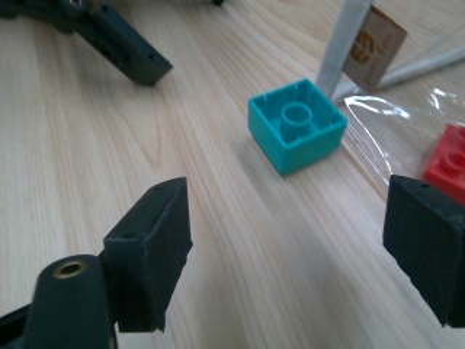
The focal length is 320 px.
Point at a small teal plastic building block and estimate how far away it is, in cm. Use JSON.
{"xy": [297, 121], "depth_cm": 14.0}
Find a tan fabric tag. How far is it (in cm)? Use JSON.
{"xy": [379, 38], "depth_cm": 12.1}
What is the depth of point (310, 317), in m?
0.111
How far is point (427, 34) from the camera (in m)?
0.209
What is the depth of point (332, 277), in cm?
11.9
